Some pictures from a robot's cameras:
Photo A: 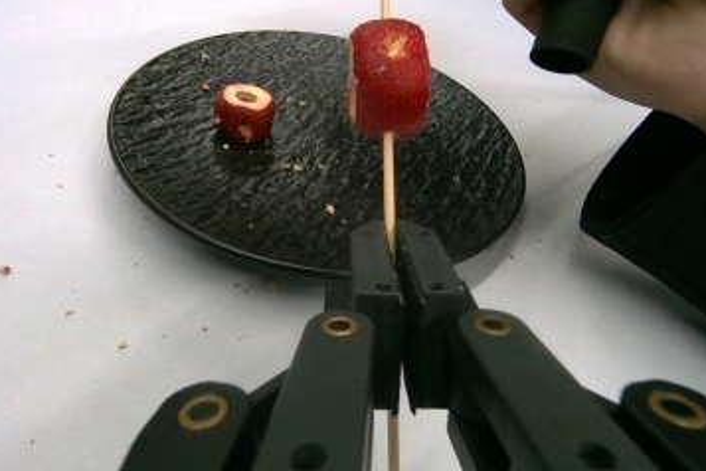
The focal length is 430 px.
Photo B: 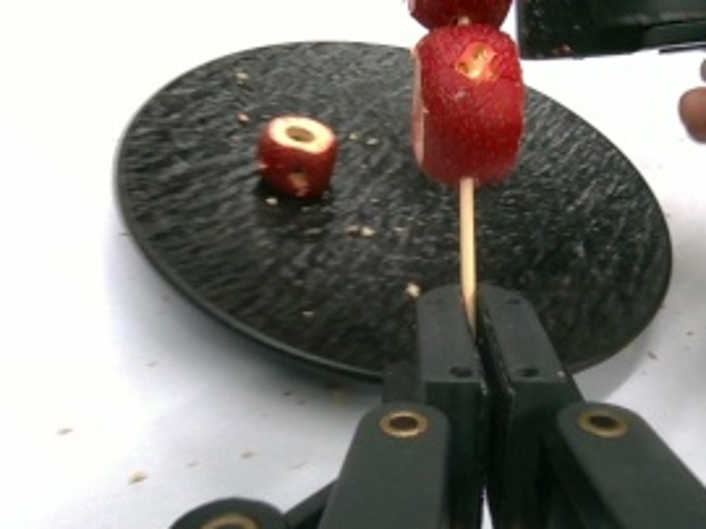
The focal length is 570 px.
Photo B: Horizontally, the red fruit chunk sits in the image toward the right.
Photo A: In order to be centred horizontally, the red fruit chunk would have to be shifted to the right.
